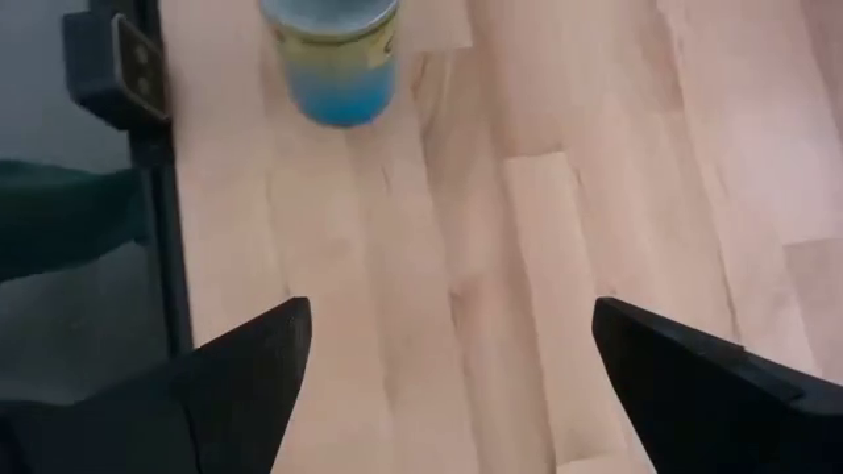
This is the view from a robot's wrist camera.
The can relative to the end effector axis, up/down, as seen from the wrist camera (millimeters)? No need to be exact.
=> up 74mm
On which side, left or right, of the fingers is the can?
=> left
